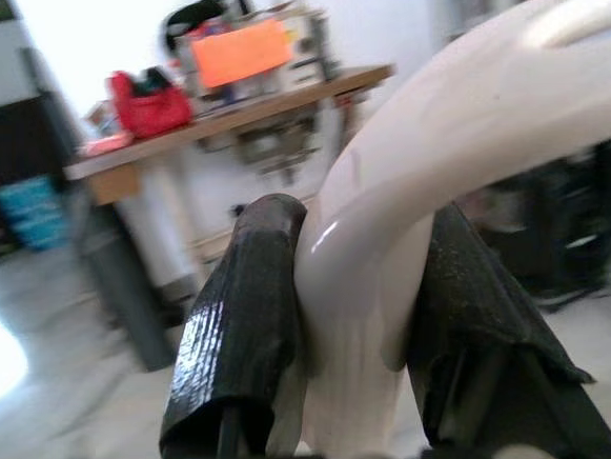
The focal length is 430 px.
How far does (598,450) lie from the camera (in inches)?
2.53

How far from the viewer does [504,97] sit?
0.063 meters

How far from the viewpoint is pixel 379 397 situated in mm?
81

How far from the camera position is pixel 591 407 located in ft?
0.220

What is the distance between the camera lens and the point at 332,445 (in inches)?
3.18

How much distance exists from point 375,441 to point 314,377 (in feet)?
0.087

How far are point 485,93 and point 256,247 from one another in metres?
0.042

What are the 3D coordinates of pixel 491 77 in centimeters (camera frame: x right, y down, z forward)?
(2.8, -2.2, 6.3)

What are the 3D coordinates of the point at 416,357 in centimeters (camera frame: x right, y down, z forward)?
(1.7, 1.9, 6.4)

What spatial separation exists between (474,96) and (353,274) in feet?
0.106

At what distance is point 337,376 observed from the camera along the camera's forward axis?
70 mm

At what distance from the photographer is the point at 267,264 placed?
0.065m

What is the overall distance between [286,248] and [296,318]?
0.045ft

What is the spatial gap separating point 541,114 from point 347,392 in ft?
0.177

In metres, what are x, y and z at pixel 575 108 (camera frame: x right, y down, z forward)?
(0.039, -0.017, 0.061)

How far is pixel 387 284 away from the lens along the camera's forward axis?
0.063 meters

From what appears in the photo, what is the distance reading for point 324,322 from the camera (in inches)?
2.57

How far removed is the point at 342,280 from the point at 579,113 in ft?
0.139
